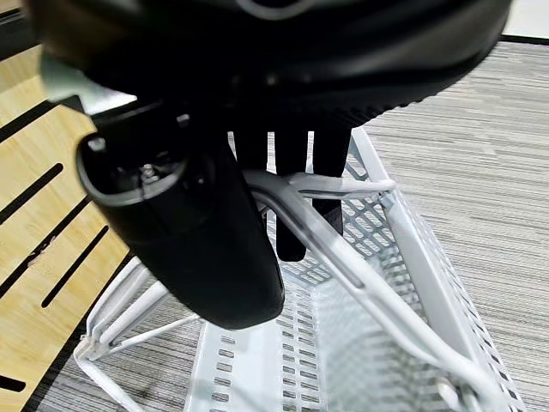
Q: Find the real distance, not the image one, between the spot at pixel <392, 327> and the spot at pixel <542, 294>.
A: 811 millimetres.
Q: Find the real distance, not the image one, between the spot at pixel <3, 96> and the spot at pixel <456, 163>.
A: 1249 millimetres.
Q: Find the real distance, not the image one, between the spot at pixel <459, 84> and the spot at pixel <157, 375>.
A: 1890 millimetres.
